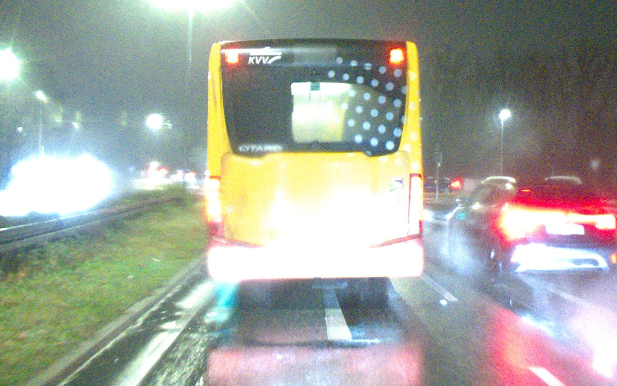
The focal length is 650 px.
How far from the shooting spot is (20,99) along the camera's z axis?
47794mm

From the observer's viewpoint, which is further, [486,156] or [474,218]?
[486,156]

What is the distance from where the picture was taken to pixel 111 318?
22.2ft

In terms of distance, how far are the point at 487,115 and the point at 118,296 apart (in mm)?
6619

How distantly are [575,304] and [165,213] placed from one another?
1438 cm

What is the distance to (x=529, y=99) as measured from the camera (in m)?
10.7

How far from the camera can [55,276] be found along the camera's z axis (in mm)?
8573

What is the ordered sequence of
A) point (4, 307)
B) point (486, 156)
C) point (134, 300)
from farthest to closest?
point (486, 156) > point (134, 300) > point (4, 307)

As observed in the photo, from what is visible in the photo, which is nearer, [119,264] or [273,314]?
[273,314]

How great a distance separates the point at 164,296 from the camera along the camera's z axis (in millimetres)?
8153

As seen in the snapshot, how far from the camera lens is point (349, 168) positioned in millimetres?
7105

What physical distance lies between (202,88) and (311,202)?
1.67m

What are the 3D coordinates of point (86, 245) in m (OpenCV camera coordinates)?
(-3.83, 0.86, 11.28)

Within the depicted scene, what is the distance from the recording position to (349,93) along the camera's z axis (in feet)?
23.4

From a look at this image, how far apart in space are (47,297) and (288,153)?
3116mm

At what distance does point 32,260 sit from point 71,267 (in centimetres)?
77

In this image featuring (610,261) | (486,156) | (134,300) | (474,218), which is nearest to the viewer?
(134,300)

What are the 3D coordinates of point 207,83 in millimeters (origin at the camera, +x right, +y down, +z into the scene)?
(-1091, -1125, 7003)

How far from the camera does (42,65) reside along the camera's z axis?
6167 cm

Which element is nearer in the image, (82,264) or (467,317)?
(467,317)

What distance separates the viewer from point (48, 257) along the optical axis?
375 inches

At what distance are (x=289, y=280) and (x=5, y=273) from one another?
3759 millimetres

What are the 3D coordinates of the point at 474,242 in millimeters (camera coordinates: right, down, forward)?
(2686, 769, 10409)
